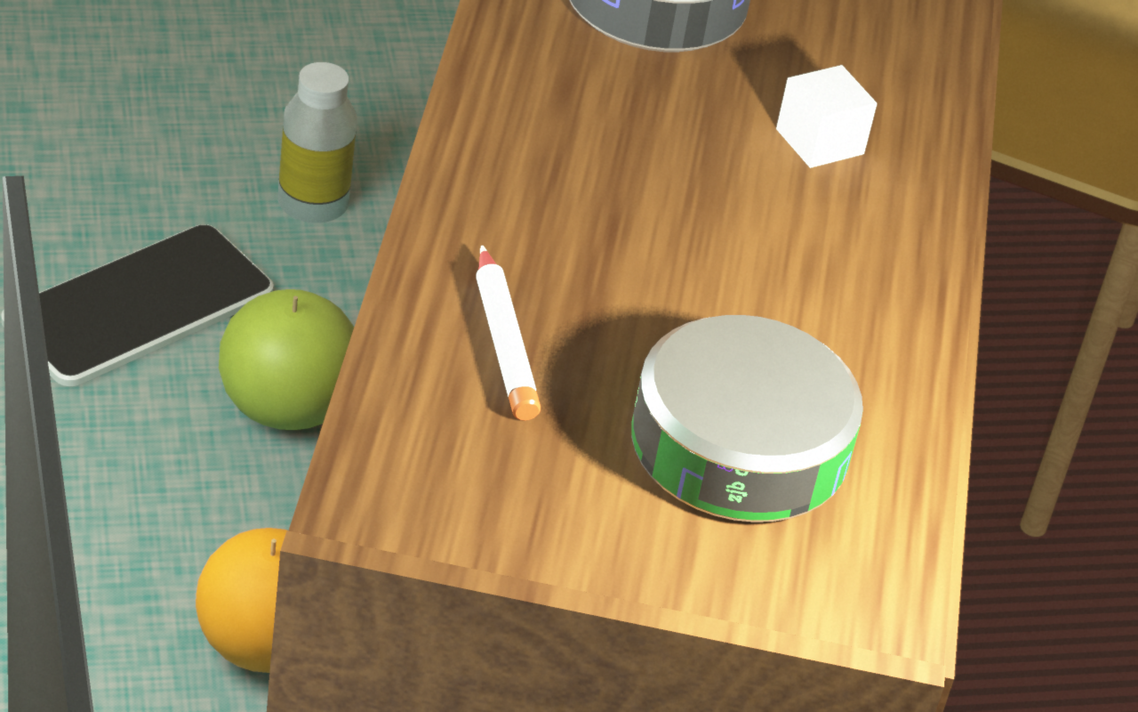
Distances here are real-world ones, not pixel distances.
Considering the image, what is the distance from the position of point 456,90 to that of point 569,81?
0.05 m

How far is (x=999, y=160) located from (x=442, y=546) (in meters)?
1.76

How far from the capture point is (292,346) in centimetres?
157.1

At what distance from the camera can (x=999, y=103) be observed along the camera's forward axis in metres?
2.77

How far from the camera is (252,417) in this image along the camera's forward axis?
1.60 meters

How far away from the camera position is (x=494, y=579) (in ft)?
3.35

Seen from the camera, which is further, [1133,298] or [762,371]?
[1133,298]

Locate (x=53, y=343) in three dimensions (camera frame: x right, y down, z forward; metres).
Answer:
(-0.300, -0.007, 1.637)

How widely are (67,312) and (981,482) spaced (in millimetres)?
1576

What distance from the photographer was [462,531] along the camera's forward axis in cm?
103.6

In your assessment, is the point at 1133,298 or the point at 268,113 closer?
the point at 268,113

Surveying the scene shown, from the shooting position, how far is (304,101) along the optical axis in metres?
1.71

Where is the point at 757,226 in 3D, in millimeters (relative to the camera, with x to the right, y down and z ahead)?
(80, -55, 1187)

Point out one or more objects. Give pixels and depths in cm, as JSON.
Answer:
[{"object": "phone", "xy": [145, 303], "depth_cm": 167.2}, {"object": "bottle", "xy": [317, 146], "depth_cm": 171.6}]

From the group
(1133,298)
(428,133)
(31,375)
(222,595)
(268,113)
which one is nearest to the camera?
(31,375)

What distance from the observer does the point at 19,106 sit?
5.918 feet

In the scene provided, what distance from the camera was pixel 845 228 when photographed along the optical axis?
3.917 feet

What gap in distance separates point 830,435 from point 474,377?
145mm
